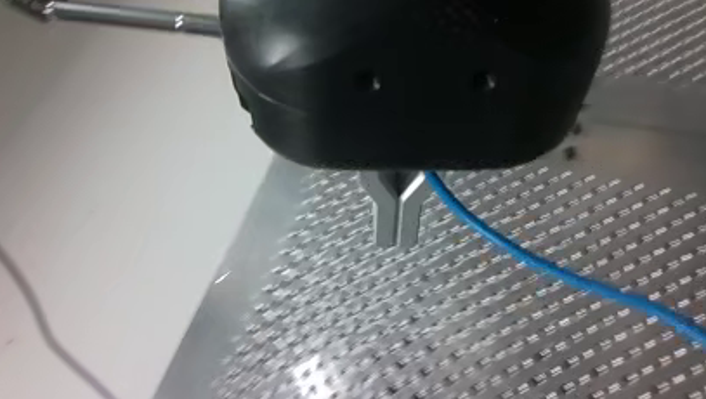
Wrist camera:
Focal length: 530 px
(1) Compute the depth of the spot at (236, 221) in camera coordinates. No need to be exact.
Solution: 21 inches
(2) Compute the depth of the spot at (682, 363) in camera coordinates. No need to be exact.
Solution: 15 inches
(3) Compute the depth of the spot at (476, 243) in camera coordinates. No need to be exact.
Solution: 18 inches
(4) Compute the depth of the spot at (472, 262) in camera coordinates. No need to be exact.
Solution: 18 inches
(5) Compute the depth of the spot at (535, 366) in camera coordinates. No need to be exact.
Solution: 15 inches
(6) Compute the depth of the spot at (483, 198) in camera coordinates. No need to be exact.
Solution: 19 inches
